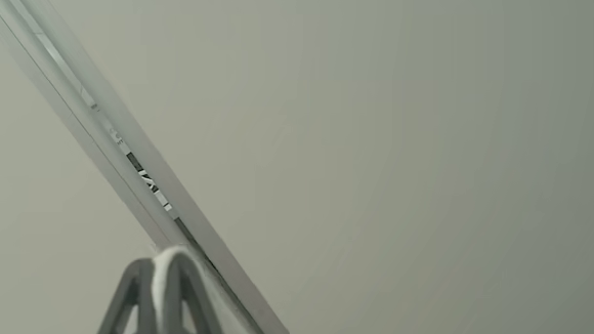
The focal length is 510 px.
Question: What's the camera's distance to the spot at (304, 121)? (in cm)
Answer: 60.6 cm

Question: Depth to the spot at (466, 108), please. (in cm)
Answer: 60.0 cm

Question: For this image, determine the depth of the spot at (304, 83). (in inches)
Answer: 23.5 in

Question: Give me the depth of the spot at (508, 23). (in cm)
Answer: 58.1 cm

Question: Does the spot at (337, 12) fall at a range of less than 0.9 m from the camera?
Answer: yep

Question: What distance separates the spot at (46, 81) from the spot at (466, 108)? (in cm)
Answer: 47.8 cm

